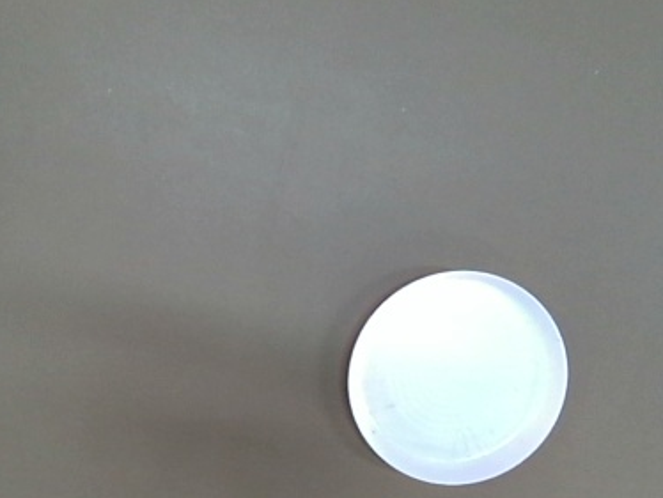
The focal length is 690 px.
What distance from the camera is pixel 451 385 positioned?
1.977 ft

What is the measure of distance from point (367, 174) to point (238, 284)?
0.142 metres

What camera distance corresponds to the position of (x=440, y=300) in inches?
23.45

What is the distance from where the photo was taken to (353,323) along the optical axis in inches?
23.35

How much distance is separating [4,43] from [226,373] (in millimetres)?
329

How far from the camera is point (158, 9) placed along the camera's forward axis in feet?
1.829

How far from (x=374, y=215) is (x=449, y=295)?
92 millimetres

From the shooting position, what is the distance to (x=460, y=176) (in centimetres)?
59.7

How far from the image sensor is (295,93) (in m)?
0.576

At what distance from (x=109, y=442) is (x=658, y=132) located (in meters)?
0.536

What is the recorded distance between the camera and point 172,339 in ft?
1.883

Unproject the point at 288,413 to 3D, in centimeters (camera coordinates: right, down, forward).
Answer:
(-3.8, 14.4, 59.0)

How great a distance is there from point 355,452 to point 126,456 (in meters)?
0.202

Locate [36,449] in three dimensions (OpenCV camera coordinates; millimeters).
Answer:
(-258, 176, 563)

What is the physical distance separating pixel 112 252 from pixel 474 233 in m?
0.306

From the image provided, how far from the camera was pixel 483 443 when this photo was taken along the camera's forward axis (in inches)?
23.98

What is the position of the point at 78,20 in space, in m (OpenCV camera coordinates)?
(-0.205, -0.186, 0.550)

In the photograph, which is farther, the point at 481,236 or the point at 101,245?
the point at 481,236

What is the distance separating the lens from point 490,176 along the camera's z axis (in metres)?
0.600

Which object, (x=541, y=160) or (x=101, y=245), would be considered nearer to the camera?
(x=101, y=245)
